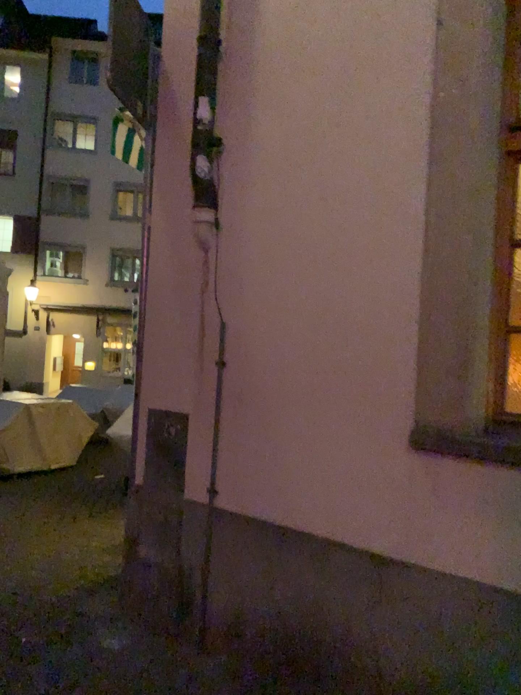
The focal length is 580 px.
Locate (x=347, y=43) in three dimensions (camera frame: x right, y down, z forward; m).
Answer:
(0.36, -1.21, 2.35)

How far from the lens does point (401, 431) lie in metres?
2.13

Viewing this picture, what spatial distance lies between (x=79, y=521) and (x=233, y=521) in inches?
96.1

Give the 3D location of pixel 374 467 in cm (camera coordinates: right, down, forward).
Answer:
(44, 48, 219)

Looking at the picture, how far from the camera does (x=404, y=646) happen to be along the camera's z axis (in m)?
2.05

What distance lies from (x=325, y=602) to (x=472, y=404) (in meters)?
0.96

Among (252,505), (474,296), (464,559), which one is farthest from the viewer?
(252,505)

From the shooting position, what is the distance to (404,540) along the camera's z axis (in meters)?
2.09

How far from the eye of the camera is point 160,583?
9.30 feet

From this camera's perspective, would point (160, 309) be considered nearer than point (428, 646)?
No

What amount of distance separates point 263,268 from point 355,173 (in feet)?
1.87

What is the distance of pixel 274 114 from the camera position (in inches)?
102

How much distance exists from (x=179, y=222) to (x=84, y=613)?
6.78 ft

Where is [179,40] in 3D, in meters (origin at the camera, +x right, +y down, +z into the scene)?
(-0.40, -1.49, 2.87)

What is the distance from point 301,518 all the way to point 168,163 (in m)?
1.83

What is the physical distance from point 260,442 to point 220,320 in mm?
604

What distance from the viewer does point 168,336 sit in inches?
115

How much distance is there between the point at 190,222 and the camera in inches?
111

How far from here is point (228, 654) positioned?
2.54 m

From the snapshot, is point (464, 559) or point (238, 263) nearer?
point (464, 559)

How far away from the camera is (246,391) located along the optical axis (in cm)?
259

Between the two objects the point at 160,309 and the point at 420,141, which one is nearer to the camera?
the point at 420,141

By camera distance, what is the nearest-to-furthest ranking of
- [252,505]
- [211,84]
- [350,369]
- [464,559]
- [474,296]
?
[464,559], [474,296], [350,369], [252,505], [211,84]
